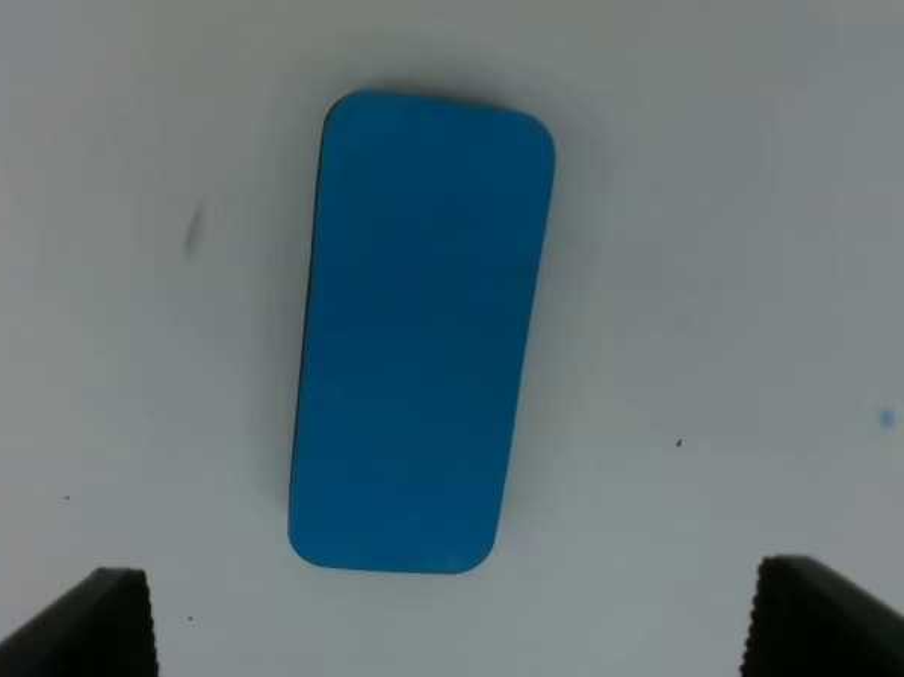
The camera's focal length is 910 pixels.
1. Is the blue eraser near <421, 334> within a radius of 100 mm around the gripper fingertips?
Yes.
